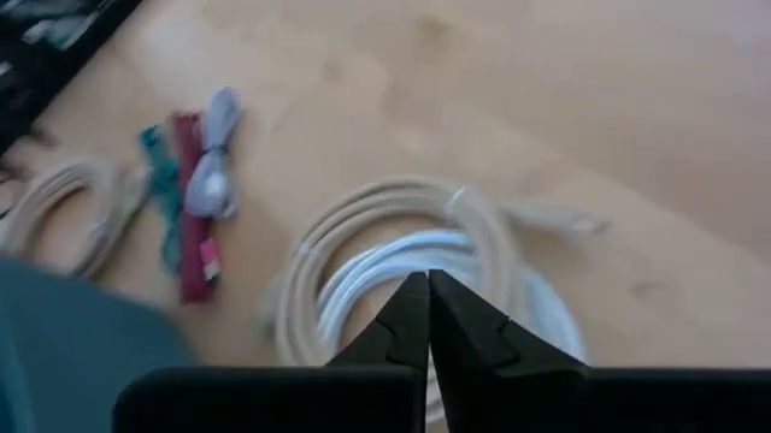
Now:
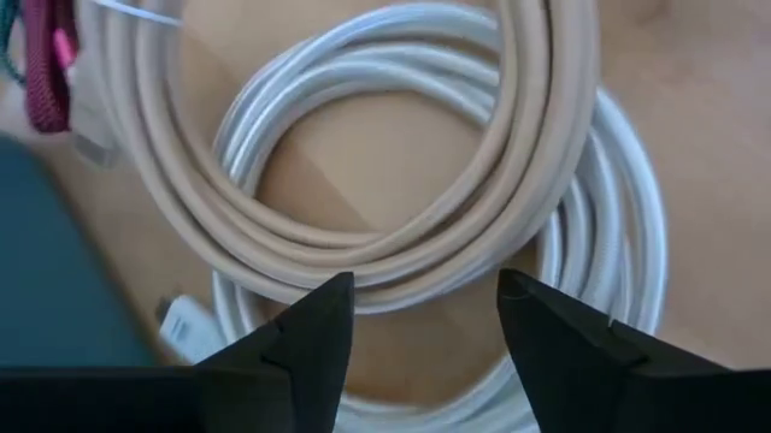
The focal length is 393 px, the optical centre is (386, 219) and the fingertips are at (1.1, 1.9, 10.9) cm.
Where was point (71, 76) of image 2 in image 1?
[208, 269]
